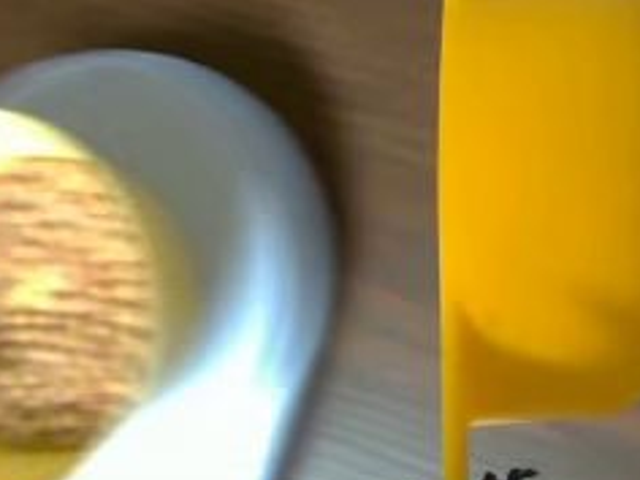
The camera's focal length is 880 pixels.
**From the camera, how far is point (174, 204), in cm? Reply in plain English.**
That's 29.3 cm.

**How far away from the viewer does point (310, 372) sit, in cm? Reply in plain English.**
Its depth is about 32.1 cm.

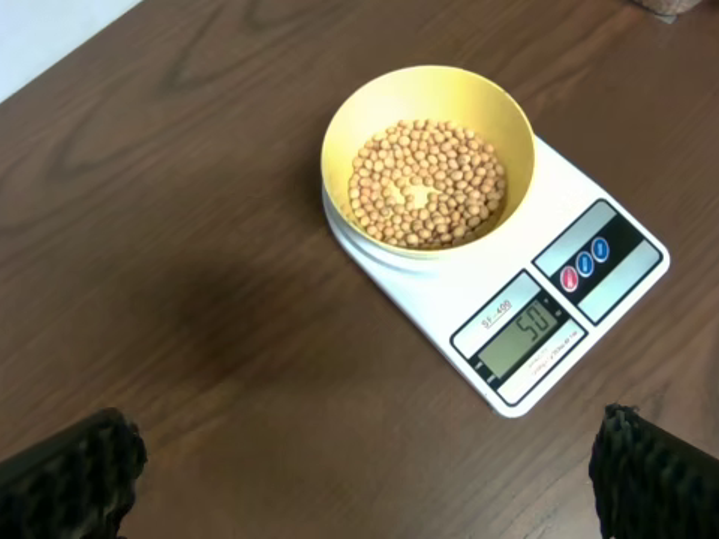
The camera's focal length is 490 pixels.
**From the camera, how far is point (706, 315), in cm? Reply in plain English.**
That's 30.1 cm.

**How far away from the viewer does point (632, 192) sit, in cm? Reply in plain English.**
Its depth is about 33.6 cm.

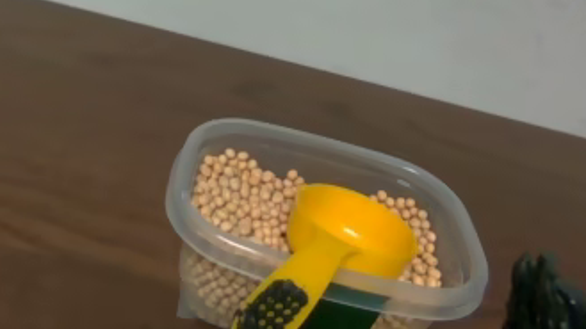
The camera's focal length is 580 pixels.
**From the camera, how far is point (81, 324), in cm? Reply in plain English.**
That's 28.1 cm.

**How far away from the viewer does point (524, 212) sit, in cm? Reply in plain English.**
Its depth is about 51.2 cm.

